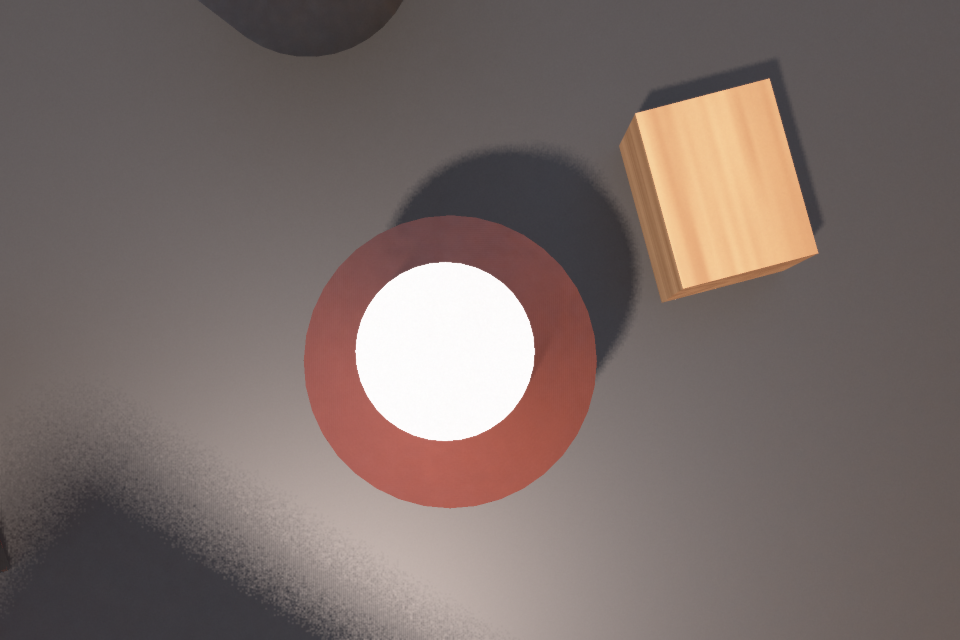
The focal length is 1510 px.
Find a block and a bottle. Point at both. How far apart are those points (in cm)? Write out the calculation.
Block: at (716, 190), depth ≈ 34.7 cm
Bottle: at (450, 361), depth ≈ 25.3 cm
Gap in the image plane ≈ 7.0 cm
Depth gap = 34.7 - 25.3 = 9.4 cm
Total distance = √(gap in the image plane² + depth gap²) = √(7.0² + 9.4²) = 11.7 cm
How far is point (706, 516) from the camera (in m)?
0.383
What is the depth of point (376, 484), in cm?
29.1
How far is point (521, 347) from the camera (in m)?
0.253
